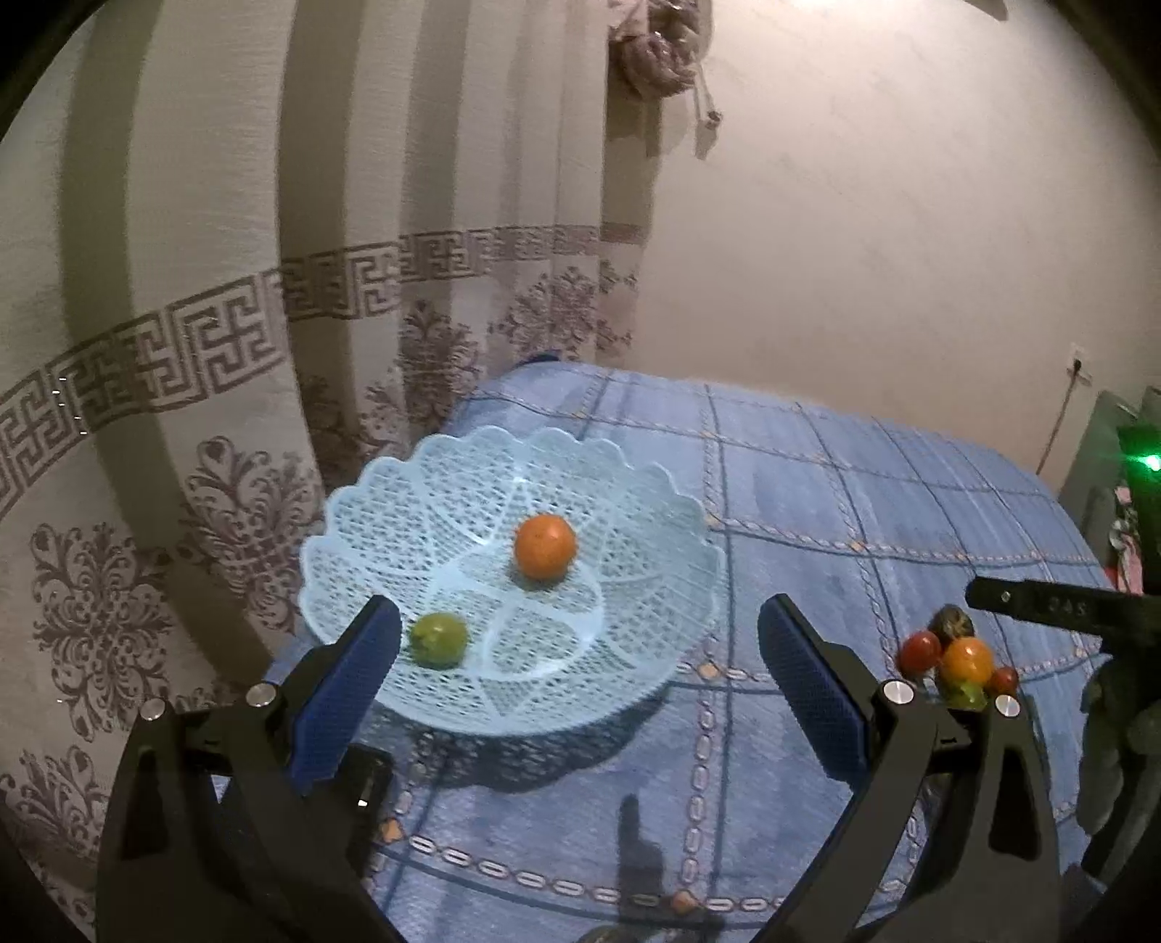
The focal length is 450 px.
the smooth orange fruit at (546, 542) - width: 1.4in
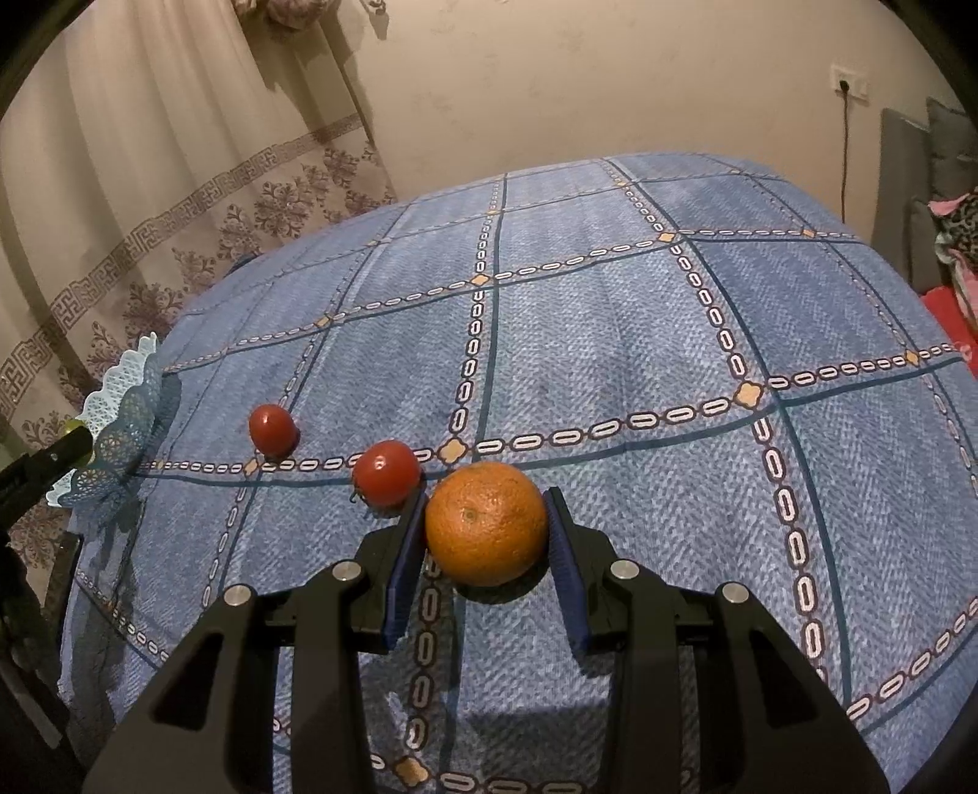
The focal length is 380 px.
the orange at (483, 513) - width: 1.4in
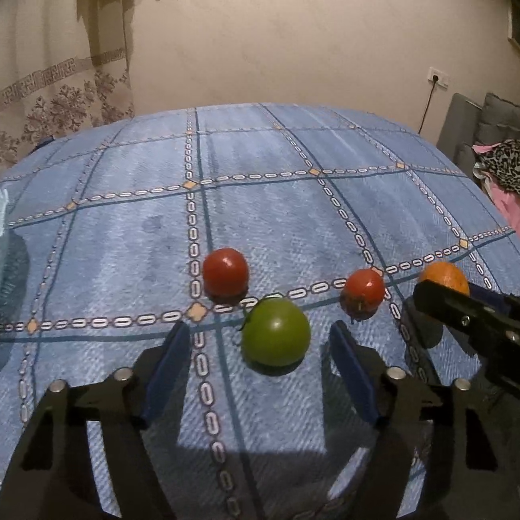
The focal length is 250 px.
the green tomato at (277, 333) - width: 1.3in
